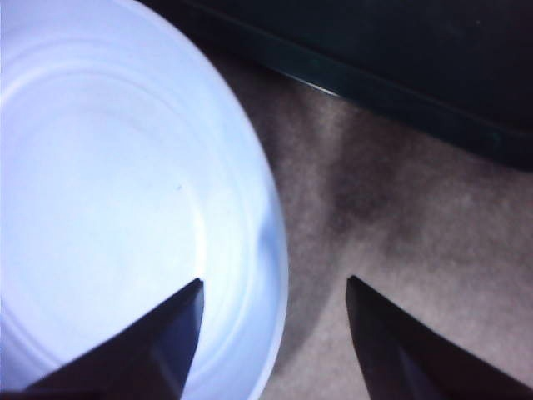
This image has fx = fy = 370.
(1) Left of the end effector or right of it, where's the plate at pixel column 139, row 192?
Solution: left
(2) how far till the fingertips are even with the plate
Solution: 47 millimeters
